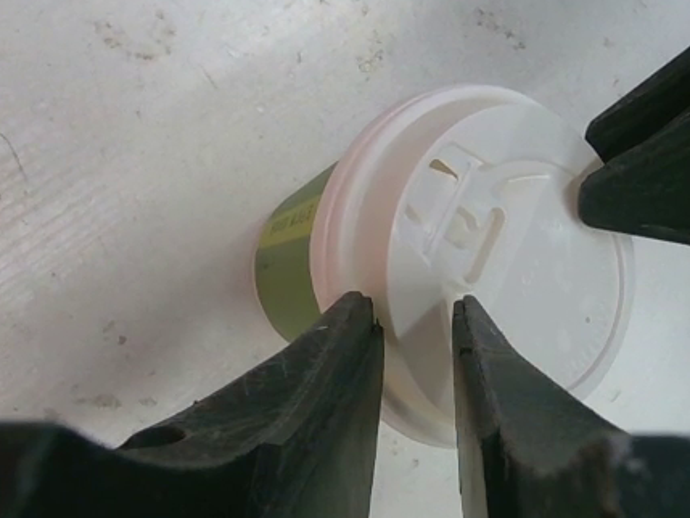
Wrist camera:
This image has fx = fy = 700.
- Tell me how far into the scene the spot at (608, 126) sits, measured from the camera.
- Maybe 17.1 cm.
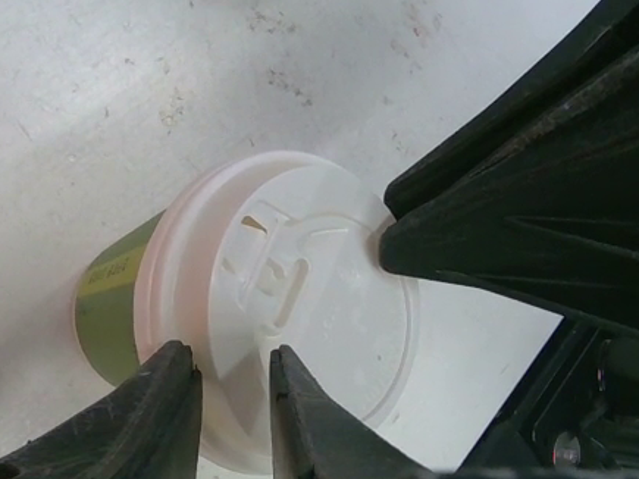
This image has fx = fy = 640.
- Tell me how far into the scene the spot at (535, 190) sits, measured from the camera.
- Maybe 15.1 cm.
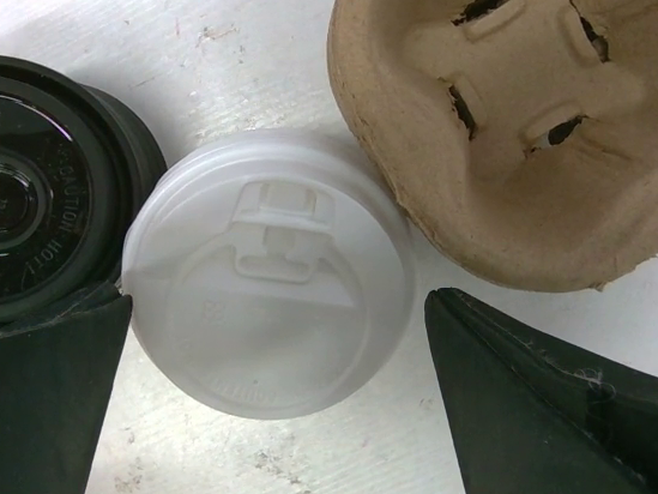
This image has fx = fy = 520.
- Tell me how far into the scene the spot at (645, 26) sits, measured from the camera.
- Maybe 14.9 cm.
